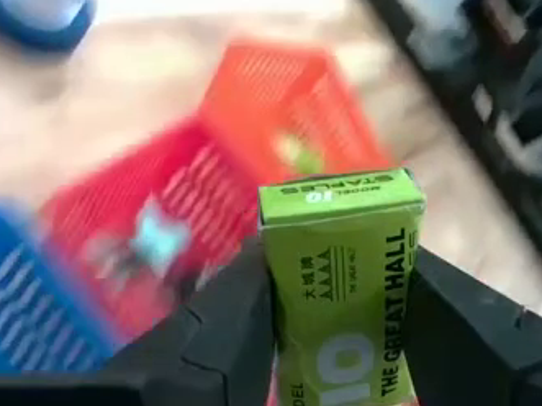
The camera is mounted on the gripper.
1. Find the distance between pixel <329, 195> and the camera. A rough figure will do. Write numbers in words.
Nine centimetres
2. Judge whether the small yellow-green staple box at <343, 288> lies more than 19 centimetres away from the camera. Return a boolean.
False
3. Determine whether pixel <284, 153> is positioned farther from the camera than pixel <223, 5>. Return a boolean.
False
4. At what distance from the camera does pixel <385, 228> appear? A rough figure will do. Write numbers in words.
Nine centimetres
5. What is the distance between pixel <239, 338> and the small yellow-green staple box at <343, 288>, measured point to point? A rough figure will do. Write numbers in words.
Three centimetres
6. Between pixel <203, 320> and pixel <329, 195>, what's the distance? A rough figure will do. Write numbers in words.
Three centimetres
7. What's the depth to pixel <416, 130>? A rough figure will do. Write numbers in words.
Sixty-four centimetres
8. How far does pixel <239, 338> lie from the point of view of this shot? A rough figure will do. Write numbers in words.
Seven centimetres
